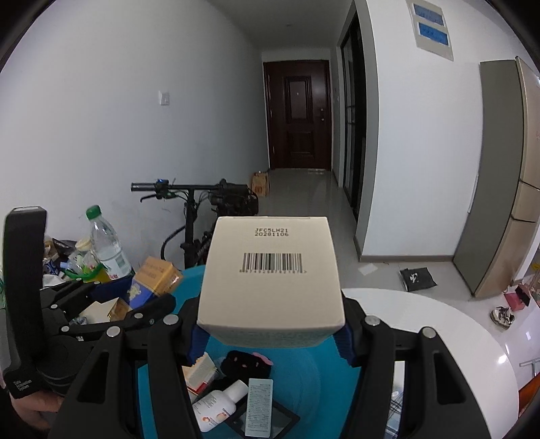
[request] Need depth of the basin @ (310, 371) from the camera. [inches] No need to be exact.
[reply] 9
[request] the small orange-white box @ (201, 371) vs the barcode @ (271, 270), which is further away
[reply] small orange-white box
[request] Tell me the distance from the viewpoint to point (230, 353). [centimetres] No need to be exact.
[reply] 25
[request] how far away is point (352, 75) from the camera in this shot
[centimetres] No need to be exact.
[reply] 180
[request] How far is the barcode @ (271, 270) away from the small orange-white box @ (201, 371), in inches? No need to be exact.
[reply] 9
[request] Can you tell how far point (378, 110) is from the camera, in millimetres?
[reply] 1007
